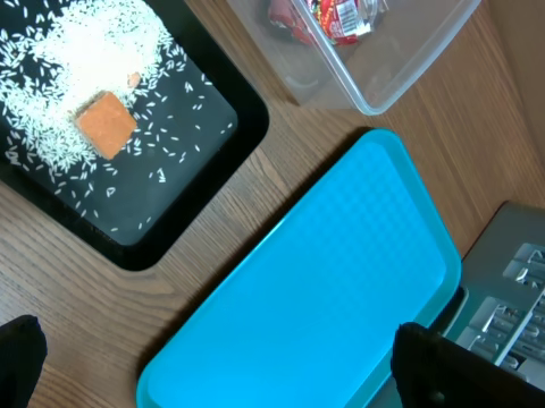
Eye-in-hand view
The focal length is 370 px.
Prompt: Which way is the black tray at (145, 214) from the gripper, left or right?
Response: Left

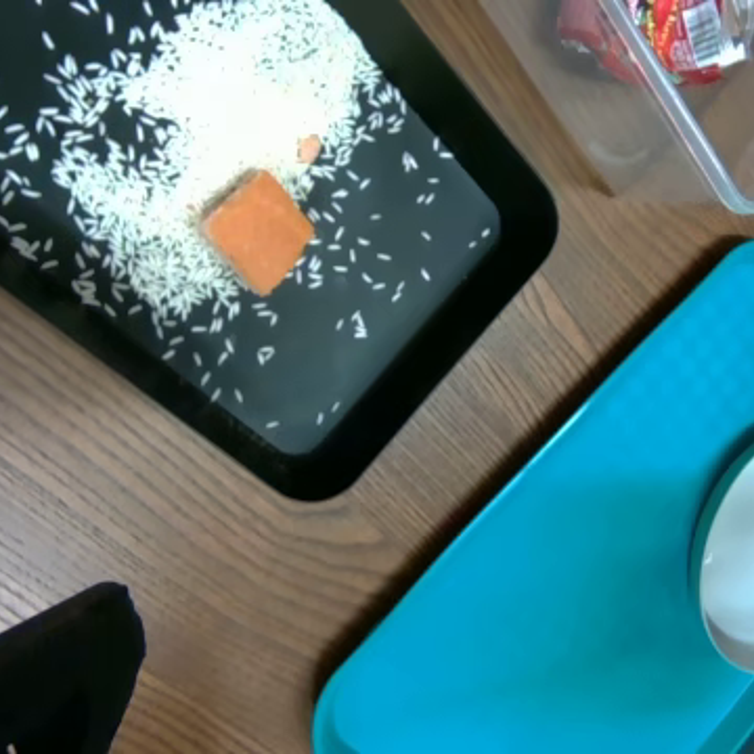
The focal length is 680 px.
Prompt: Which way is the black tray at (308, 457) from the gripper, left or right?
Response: Left

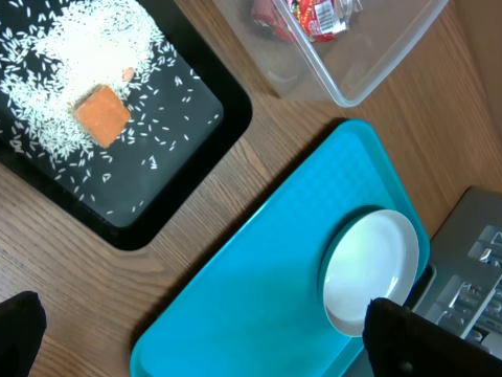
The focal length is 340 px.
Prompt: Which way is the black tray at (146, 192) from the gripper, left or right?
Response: Left

